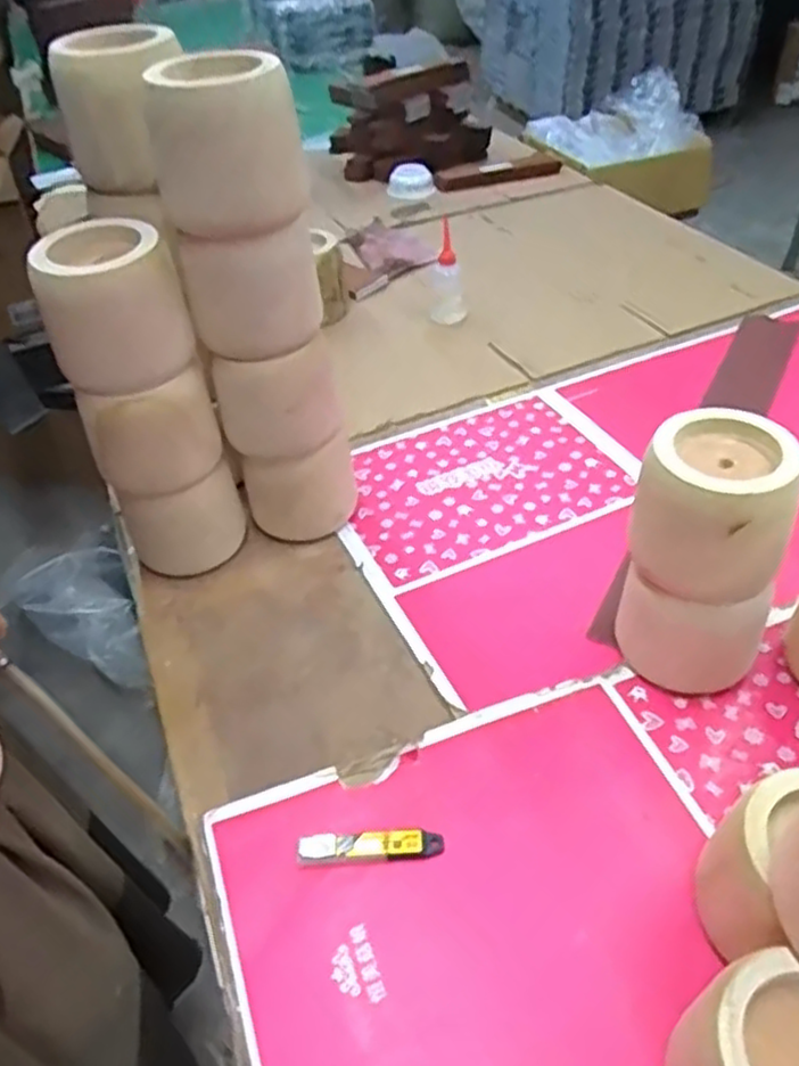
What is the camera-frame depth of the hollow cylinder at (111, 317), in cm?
81.8
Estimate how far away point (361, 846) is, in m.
0.691
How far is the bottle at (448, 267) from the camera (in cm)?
139.2
